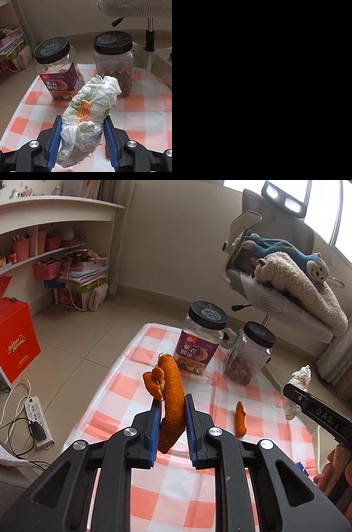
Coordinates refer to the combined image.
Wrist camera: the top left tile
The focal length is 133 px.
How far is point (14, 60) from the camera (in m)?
1.067
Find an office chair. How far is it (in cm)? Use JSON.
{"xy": [152, 2], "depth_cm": 25.9}
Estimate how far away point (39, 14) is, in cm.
105.3
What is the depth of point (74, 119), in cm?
11.1
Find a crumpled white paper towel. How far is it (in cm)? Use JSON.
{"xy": [88, 114], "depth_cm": 11.2}
